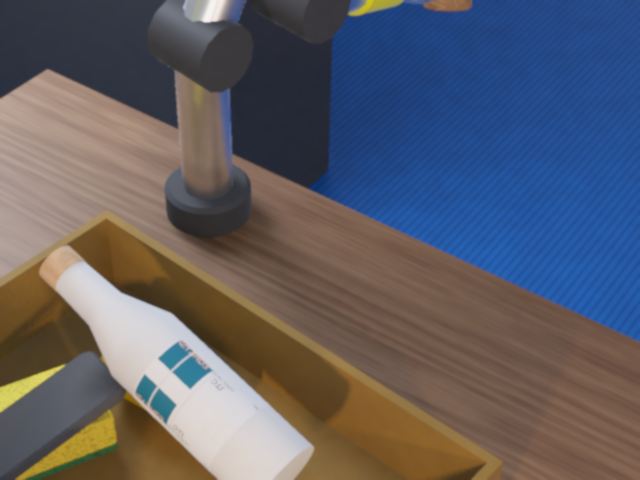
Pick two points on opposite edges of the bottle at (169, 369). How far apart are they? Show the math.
Physical span ≈ 5.8 cm
Opposite edges: (139, 401), (198, 339)
Span in pixels = √((198 − 139)² + (401 − 339)²) = 86 px
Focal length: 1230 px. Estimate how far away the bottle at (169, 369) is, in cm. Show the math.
Depth = focal length × physical span ÷ span in pixels = 1230 × 5.8 ÷ 86 = 83.0 cm
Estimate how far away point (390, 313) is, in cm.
105.5
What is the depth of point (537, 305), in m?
1.07
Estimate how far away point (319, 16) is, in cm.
105.4
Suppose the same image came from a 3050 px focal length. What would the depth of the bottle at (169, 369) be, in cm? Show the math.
Depth = focal length × physical span ÷ span in pixels = 3050 × 5.8 ÷ 86 = 205.7 cm
